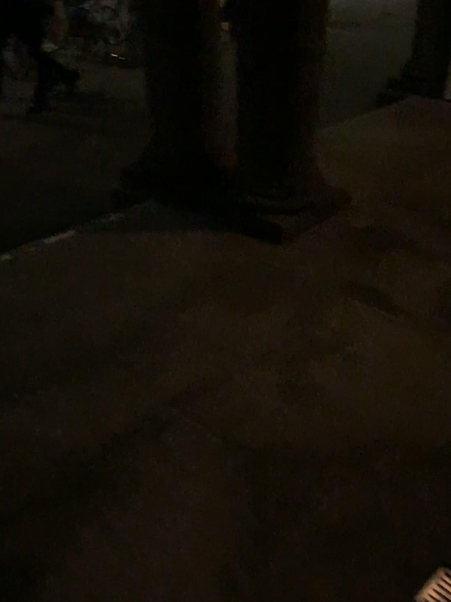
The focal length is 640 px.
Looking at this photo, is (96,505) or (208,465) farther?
(208,465)

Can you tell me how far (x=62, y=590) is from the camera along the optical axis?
155 centimetres

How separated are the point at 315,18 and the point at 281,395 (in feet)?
5.61

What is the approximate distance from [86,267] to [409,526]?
1.86 meters

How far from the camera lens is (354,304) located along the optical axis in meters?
2.67

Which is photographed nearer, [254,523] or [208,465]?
[254,523]

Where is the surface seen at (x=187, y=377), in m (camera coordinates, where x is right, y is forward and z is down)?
(-0.13, 2.26, 0.27)

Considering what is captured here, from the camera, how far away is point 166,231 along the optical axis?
3.34 m

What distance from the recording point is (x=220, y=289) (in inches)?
110

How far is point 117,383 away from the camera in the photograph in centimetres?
224

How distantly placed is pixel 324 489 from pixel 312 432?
238 millimetres

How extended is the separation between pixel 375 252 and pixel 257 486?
62.6 inches

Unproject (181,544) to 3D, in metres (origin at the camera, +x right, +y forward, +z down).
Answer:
(-0.12, 1.66, 0.63)

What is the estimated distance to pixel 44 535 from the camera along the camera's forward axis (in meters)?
1.69

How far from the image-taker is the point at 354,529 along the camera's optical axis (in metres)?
1.70

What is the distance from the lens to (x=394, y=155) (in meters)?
4.26

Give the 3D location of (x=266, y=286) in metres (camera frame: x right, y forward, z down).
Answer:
(0.18, 2.81, -0.07)

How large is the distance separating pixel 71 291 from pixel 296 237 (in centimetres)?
114

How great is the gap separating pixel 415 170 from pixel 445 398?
2229mm

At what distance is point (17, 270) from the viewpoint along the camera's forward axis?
9.73 ft
